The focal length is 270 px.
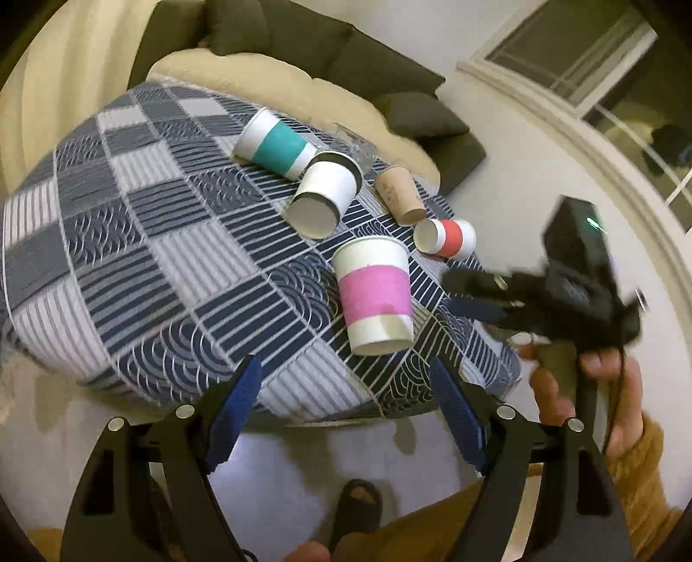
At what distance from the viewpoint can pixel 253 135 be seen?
0.261m

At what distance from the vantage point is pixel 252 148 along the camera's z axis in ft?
0.894

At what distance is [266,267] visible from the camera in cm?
23.7

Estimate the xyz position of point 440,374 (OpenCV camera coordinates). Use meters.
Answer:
(0.040, 0.036, 0.106)

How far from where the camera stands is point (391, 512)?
53.4 cm

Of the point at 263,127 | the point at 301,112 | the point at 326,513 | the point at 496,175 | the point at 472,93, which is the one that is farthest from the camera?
the point at 472,93

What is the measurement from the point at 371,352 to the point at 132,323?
196 millimetres

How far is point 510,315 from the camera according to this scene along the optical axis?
0.223 meters

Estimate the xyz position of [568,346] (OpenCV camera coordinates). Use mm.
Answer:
(168, 43, 149)

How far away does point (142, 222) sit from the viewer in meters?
0.182

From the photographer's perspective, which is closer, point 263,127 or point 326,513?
point 263,127

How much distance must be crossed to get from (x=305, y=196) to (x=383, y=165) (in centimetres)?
37.9

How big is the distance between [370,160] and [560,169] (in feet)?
2.362

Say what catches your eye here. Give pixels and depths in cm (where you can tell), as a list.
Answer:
- patterned tablecloth (150, 260): 17.2 cm
- brown cup (397, 193): 39.8 cm
- black-rimmed white cup (327, 193): 25.9 cm
- red-banded cup (446, 238): 38.8 cm
- teal-banded cup (277, 145): 27.7 cm
- pink band (374, 295)

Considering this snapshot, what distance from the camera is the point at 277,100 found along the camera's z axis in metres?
0.639

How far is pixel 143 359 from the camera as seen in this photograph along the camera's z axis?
0.136 m

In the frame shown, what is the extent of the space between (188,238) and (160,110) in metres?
0.285
